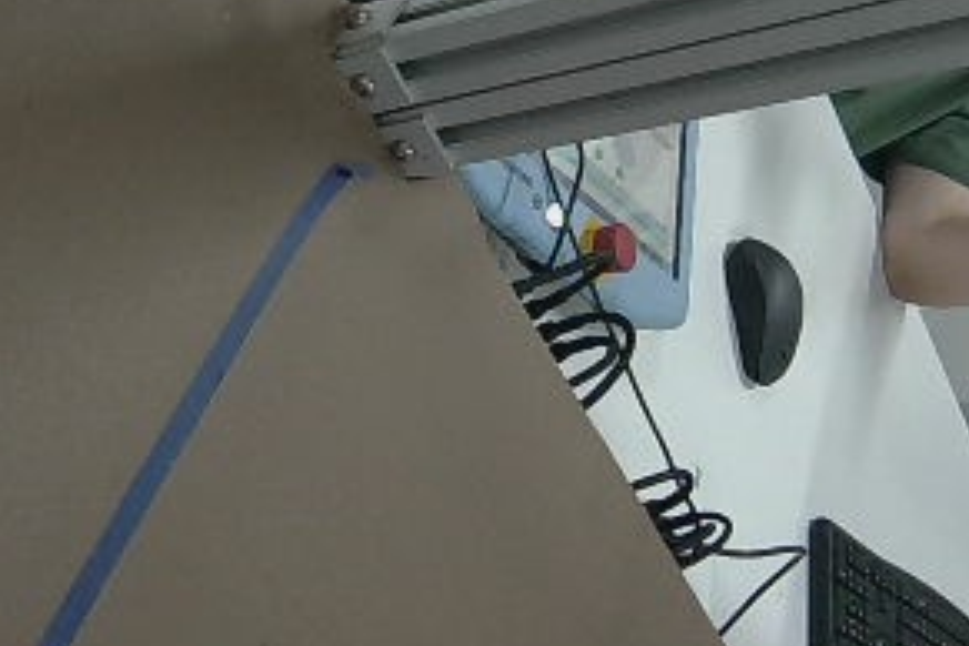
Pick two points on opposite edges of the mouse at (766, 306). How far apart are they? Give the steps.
Real size ≈ 9.9 cm
Endpoints: (755, 242), (779, 373)
Apparent size = sqrt((779 - 755)^2 + (373 - 242)^2) = 133 px
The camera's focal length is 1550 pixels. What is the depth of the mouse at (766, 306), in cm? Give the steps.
Distance = focal length * real size / apparent size = 1550 * 9.9 / 133 = 115.4 cm
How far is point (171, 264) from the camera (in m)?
0.492
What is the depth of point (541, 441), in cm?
67.0
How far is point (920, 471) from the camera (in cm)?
144.9
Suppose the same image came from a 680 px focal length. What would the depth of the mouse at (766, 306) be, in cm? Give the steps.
Distance = focal length * real size / apparent size = 680 * 9.9 / 133 = 50.6 cm
